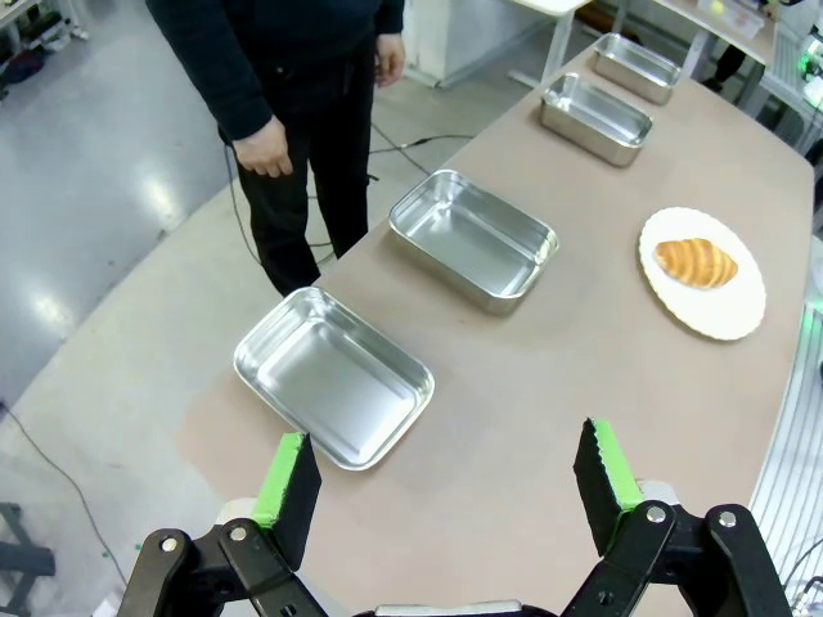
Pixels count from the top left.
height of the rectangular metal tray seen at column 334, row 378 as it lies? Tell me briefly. Its top is 4.5 cm up.
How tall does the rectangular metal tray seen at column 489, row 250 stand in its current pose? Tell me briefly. Its top is 5.2 cm up.
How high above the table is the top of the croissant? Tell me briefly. Its top is 4.7 cm up.
